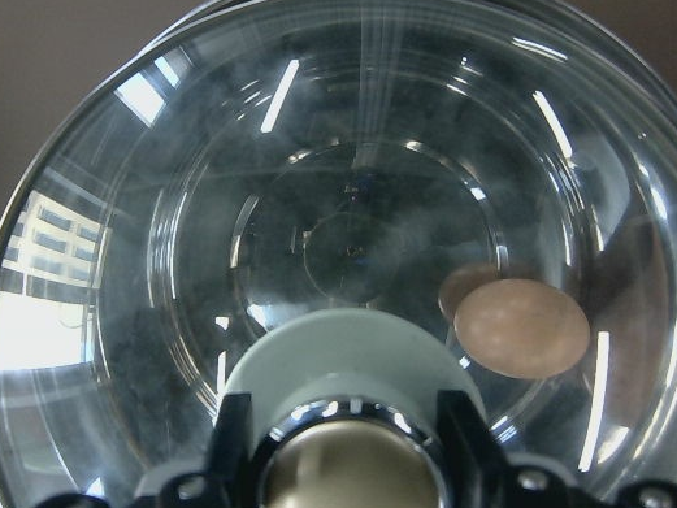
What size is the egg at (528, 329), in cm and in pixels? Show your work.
Physical size ≈ 5.4 cm
Endpoints: (455, 329), (589, 329)
Apparent size = 589 − 455 = 134 px
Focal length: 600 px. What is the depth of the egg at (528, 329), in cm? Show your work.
Depth = focal length × physical size / apparent size = 600 × 5.4 / 134 = 24.2 cm
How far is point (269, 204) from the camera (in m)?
0.275
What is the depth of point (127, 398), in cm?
23.0
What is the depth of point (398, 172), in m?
0.272
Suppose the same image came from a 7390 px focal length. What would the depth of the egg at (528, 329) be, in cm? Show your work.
Depth = focal length × physical size / apparent size = 7390 × 5.4 / 134 = 297.8 cm
